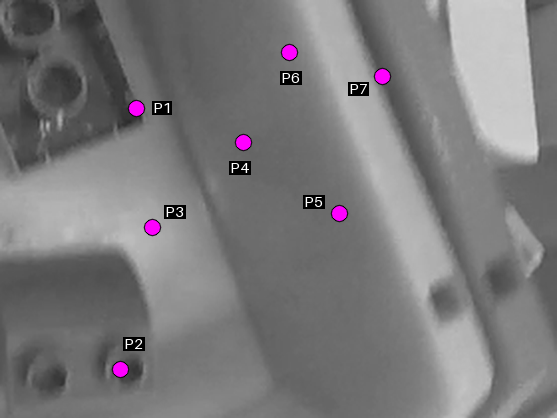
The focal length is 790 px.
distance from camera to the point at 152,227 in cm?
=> Maybe 19.5 centimeters.
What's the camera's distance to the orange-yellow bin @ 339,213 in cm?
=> 14.5 centimeters.
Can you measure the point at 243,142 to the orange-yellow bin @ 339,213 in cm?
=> Approximately 3.2 centimeters.
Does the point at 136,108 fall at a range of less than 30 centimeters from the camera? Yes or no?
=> Yes
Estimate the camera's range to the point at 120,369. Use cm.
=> I'd say 16.1 centimeters.
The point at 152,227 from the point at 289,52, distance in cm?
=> Just about 7.4 centimeters.
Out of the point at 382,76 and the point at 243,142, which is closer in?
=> Pretty sure it's the point at 382,76.
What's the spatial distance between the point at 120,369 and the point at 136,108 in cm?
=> Just about 5.6 centimeters.
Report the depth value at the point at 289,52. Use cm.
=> Its depth is about 13.7 centimeters.
